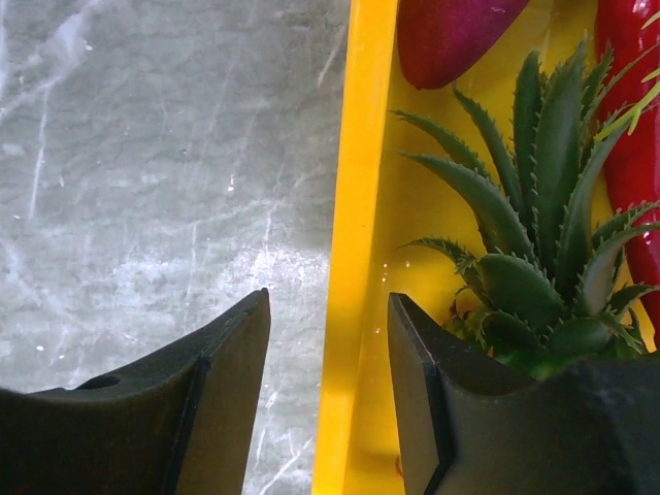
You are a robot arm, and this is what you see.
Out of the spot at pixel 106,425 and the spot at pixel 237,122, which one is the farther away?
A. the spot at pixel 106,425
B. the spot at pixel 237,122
B.
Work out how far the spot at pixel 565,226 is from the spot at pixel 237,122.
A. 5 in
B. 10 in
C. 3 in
A.
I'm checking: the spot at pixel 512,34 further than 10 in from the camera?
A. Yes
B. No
B.
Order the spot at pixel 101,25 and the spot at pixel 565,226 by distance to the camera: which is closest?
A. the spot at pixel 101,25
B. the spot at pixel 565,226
B.
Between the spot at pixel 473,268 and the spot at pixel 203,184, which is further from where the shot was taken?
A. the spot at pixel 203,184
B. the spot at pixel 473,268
A.
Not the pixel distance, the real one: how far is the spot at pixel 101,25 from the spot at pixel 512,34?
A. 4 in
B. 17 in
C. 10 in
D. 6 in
D.
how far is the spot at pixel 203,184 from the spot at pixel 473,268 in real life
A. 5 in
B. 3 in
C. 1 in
A.
